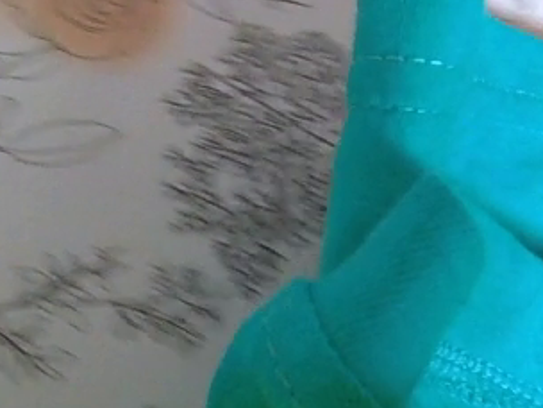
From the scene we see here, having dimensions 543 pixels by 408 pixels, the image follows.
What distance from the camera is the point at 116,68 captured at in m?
0.14

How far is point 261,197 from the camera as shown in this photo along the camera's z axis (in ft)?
0.49

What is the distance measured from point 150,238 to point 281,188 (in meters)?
0.03

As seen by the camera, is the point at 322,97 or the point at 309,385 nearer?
the point at 309,385

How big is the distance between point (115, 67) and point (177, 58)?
0.042 ft

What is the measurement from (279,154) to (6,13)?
0.06 meters

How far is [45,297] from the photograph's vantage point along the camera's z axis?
0.445 ft

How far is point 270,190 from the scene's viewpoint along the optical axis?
0.15 m

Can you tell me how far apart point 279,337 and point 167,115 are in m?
0.08

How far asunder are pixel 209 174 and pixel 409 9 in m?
0.05

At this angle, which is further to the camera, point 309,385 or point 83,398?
point 83,398

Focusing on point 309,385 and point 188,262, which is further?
point 188,262

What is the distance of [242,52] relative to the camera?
151mm

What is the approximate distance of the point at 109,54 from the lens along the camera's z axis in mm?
143

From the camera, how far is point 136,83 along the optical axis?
0.14 m

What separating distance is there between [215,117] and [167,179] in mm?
17

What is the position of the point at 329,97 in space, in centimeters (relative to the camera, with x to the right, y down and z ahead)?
(1.3, -2.4, 15.6)

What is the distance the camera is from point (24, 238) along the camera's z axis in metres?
0.14

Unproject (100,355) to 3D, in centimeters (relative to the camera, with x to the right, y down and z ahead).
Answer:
(-3.3, 2.9, 13.8)

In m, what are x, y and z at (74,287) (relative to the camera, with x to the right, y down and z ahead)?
(-0.038, 0.016, 0.137)

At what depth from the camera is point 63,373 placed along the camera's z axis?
136 millimetres
